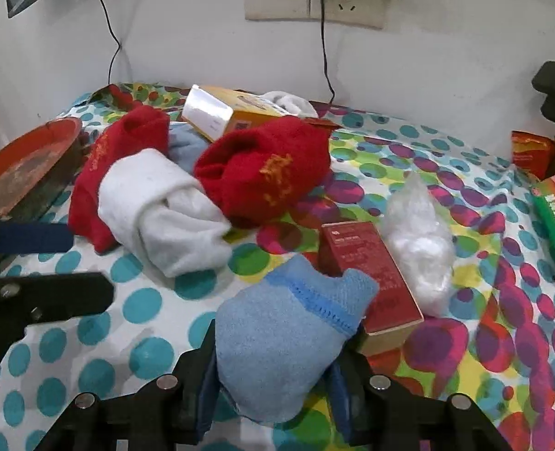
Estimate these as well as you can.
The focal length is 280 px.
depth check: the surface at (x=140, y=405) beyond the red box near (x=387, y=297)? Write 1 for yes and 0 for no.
0
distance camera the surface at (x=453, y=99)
26.5 cm
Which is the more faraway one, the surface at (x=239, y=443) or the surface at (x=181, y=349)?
the surface at (x=181, y=349)
